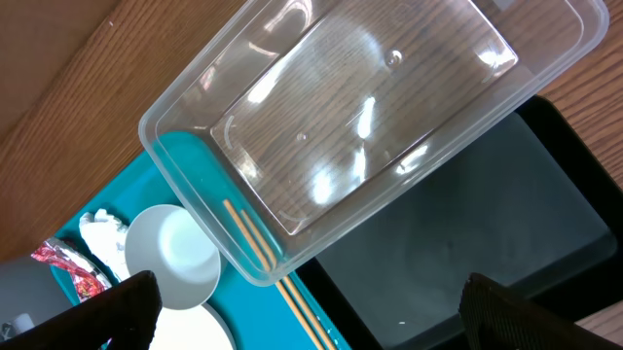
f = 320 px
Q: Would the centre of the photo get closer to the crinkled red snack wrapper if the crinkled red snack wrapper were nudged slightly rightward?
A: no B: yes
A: B
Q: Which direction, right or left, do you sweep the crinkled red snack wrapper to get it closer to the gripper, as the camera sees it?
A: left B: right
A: B
